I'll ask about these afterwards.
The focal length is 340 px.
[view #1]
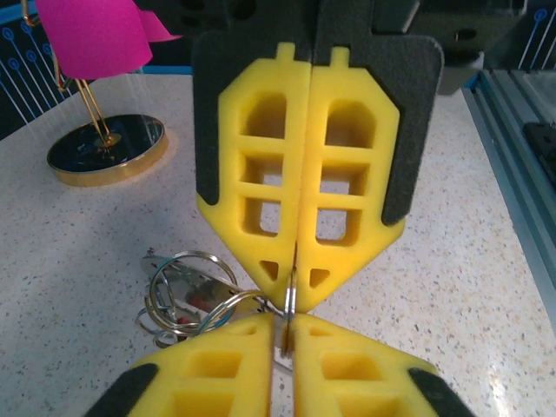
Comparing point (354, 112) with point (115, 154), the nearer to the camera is point (354, 112).
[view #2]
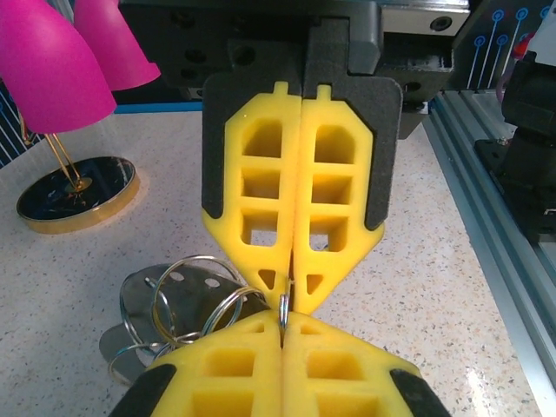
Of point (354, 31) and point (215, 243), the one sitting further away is point (215, 243).
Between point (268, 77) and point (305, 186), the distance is 3.0cm.
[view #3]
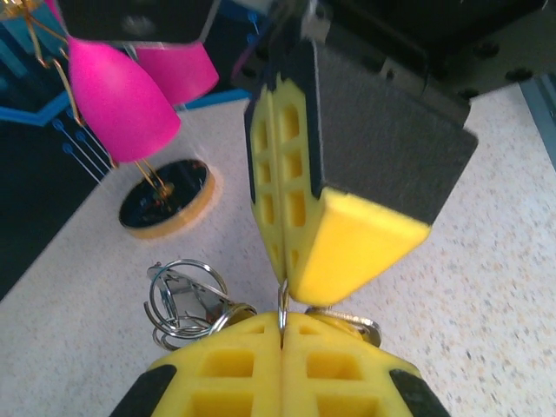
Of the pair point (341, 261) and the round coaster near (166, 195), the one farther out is the round coaster near (166, 195).
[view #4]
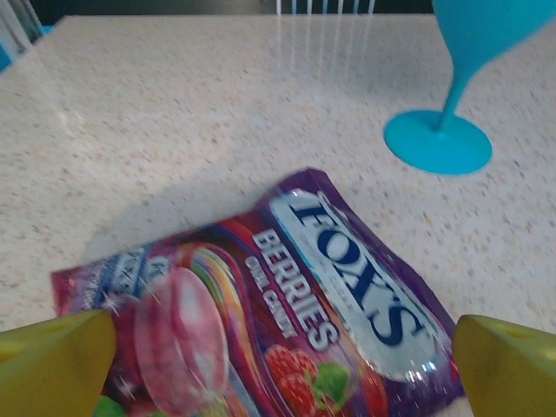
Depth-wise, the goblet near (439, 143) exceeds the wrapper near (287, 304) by 10.8cm.
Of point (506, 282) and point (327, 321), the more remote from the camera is point (506, 282).
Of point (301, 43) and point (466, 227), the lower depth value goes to point (466, 227).
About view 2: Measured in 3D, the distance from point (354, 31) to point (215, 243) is 32.0cm.
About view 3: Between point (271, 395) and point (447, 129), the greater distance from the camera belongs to point (447, 129).
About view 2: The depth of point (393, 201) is 40.6cm.
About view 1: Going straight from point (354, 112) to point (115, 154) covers 42.5cm.
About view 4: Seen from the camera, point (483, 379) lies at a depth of 8.0cm.
